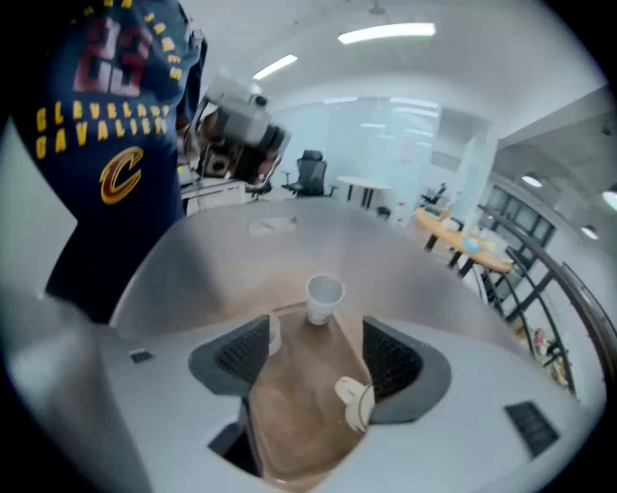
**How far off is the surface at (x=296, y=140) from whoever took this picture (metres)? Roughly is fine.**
3.4 metres

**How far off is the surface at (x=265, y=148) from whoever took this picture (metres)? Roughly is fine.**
0.1 metres

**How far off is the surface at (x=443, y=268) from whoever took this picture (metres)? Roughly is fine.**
0.1 metres

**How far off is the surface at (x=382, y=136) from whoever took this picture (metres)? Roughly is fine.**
2.2 metres

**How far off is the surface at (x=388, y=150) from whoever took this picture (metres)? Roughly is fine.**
2.3 metres

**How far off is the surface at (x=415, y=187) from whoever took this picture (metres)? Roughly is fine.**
2.2 metres

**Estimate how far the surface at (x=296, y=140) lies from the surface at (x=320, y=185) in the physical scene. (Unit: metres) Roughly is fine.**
2.1 metres

